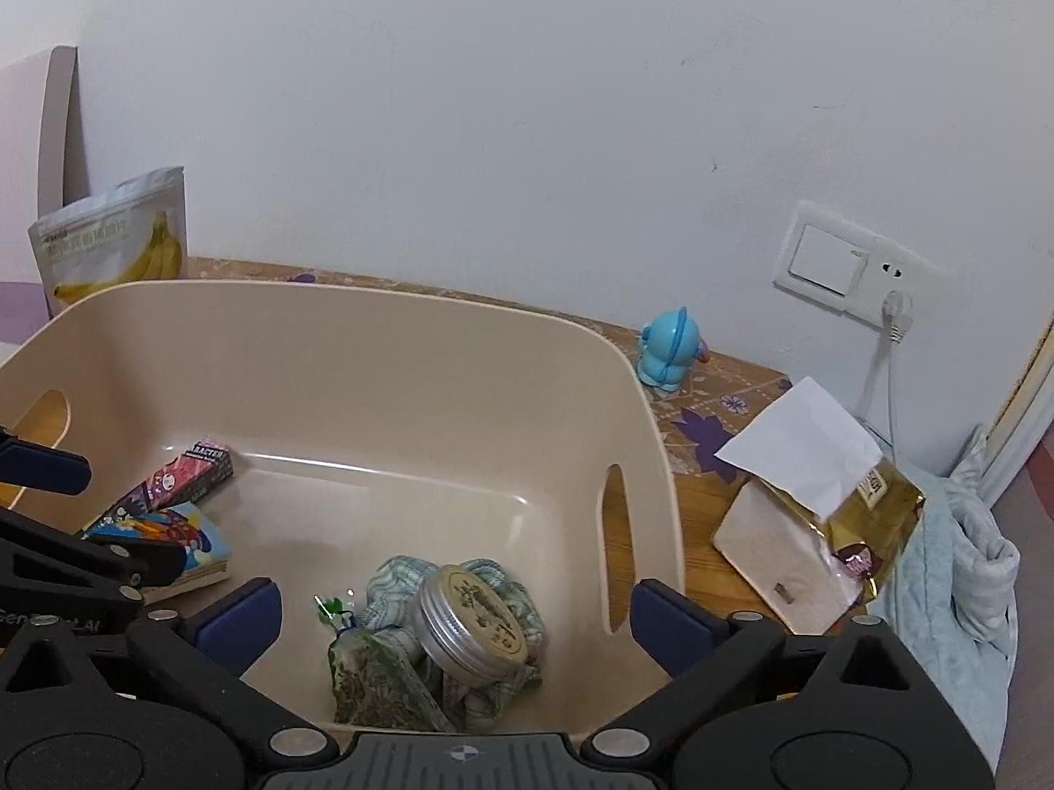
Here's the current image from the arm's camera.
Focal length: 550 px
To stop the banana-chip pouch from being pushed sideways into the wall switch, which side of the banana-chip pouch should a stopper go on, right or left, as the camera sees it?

right

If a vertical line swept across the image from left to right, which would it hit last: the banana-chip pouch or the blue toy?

the blue toy

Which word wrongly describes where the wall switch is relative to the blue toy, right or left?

left

